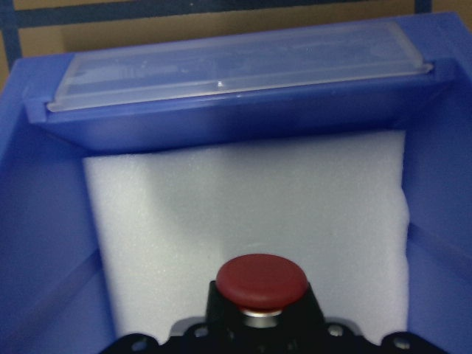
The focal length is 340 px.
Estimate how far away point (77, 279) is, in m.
0.169
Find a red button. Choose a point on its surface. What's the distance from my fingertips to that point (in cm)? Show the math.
Where the fingertips would meet: pixel (264, 301), depth ≈ 16.0 cm
Red button: pixel (261, 280), depth ≈ 14.0 cm
Forward = object depth − fingertip depth = 14.0 − 16.0 = -2.0 cm
Right of the fingertips ≈ -0.3 cm
Down from the fingertips ≈ -1.6 cm
Total distance = √(forward² + right² + down²) = √((-2.0)² + (-0.3)² + (-1.6)²) = 2.6 cm
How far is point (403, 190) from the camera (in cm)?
18.4
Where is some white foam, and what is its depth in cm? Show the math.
Location: (243, 199)
Opposite edges: (102, 260), (406, 234)
Apparent span = √((406 − 102)² + (260 − 234)²) = 305 px
Real span ≈ 17.0 cm
Distance from the camera = focal length × real span / apparent span = 340 × 17.0 / 305 = 19.0 cm
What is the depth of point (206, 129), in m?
0.166
